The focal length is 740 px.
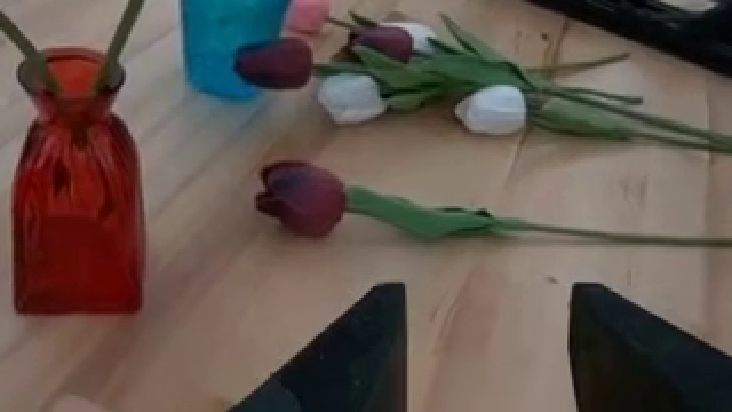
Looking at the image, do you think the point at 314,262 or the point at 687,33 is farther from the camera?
the point at 687,33

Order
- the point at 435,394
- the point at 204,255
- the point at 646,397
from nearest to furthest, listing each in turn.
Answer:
the point at 646,397 → the point at 435,394 → the point at 204,255

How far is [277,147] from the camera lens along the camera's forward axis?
46.2 centimetres

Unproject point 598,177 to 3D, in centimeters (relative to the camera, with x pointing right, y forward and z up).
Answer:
(16.2, 50.4, 2.0)

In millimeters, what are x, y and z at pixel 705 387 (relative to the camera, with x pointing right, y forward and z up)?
(33, 70, -18)

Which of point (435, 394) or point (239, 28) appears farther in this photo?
point (239, 28)

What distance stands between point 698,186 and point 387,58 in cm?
24.9

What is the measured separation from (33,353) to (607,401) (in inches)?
11.63

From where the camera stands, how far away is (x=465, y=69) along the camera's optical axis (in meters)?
0.510

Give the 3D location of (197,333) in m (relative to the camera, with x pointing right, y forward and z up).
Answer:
(-0.077, 0.349, -0.058)

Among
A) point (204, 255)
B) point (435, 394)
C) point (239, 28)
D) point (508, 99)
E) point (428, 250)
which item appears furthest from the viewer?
point (508, 99)

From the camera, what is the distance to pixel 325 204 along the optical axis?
1.282ft

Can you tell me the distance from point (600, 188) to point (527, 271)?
112 mm

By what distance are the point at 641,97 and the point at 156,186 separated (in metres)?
0.401

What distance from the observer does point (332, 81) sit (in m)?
0.480

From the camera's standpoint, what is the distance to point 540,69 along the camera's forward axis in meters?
0.602

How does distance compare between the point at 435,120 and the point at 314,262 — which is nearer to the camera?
the point at 314,262

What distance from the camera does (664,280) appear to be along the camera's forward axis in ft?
1.434

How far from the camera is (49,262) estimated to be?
32.2 cm

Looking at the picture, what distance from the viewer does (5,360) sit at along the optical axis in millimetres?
322

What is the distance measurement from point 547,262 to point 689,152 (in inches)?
8.11

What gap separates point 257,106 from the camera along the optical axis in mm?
491

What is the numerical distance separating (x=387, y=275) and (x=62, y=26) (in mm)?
293
